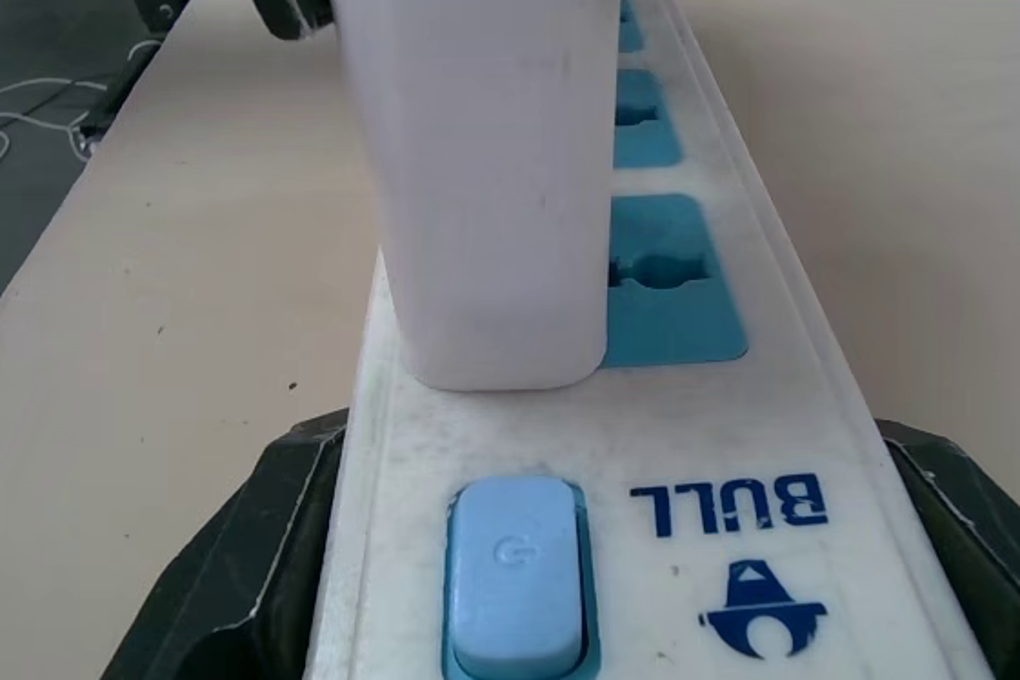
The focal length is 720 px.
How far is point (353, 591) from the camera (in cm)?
6.5
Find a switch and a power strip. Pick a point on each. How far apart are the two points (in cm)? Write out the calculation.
Switch: pixel (515, 568), depth ≈ 6.4 cm
Power strip: pixel (760, 570), depth ≈ 6.6 cm
Offset across the image ≈ 2.2 cm
Depth offset = 6.6 - 6.4 = 0.2 cm
Distance = √(offset across the image² + depth offset²) = √(2.2² + 0.2²) = 2.2 cm
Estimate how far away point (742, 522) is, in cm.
6.9
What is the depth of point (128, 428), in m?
0.128
